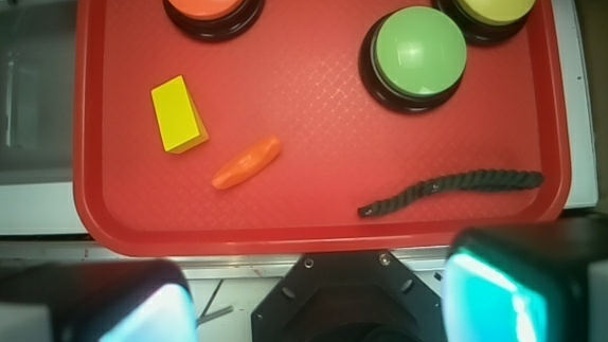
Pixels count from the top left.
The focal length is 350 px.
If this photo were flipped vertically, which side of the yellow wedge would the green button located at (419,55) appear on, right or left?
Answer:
right
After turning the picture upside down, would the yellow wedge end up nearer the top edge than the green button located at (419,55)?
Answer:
yes
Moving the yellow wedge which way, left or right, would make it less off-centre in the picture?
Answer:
right
